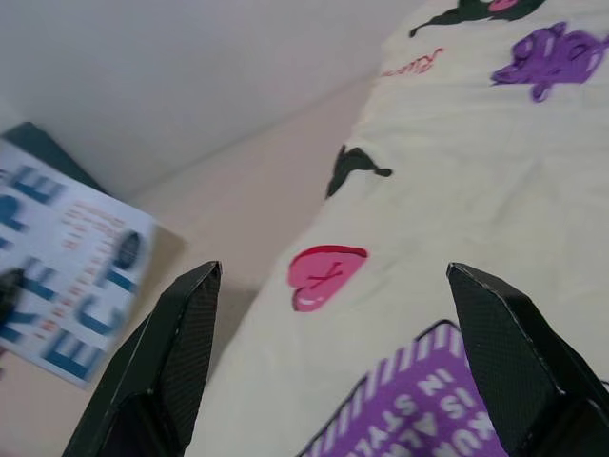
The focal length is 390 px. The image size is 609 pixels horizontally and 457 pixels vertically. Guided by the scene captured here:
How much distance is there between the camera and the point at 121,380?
0.07m

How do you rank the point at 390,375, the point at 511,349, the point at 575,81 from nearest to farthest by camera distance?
the point at 511,349 < the point at 390,375 < the point at 575,81

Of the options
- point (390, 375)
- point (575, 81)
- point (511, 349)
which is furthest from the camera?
point (575, 81)

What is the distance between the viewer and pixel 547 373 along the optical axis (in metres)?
0.07

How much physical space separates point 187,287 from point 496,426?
0.249 ft

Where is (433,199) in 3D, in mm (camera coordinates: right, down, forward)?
(104, -20, 311)

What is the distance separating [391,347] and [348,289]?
6.9cm

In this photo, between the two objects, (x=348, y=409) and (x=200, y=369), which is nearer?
(x=200, y=369)

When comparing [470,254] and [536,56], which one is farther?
[536,56]

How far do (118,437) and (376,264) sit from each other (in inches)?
9.39

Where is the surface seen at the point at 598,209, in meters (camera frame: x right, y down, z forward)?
(0.160, -0.007, 0.208)

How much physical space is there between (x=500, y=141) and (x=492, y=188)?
0.07 meters

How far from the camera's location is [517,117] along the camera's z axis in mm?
344

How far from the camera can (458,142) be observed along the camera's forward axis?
0.37 metres

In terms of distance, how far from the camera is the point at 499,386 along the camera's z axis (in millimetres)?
83

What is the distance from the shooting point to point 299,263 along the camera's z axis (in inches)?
13.63

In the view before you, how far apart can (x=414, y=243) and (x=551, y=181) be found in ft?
0.32

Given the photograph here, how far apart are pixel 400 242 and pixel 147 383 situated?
247 millimetres

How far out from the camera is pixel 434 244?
10.44 inches

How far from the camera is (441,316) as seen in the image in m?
0.21

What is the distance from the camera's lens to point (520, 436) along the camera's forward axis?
7.4 cm

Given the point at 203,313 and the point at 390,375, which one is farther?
the point at 390,375

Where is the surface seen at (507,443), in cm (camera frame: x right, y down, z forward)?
(4.2, 4.5, 7.9)
